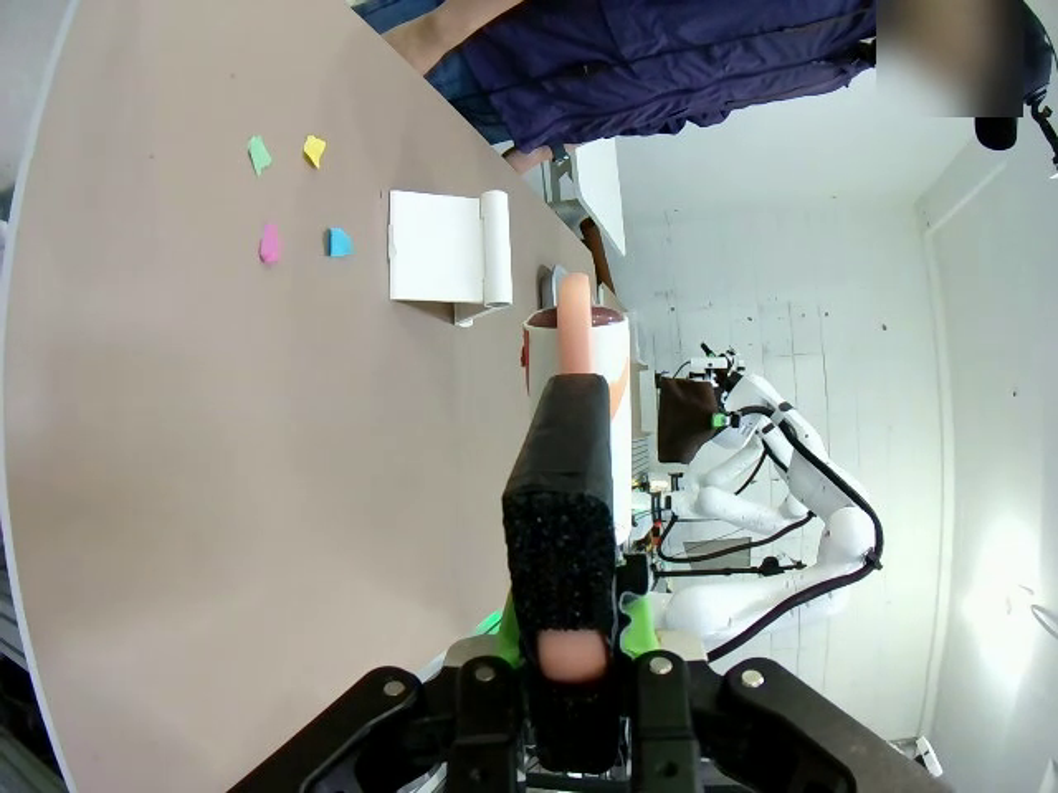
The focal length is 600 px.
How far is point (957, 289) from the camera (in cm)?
301.5
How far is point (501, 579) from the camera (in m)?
0.71
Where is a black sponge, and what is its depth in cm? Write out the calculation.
Location: (559, 486)
Endpoints: (511, 577), (613, 572)
Span in the image = sqrt((613 - 511)^2 + (577 - 572)^2) = 102 px
Actual span ≈ 1.7 cm
Distance = focal length * actual span / span in the image = 600 * 1.7 / 102 = 10.0 cm
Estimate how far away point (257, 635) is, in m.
0.33
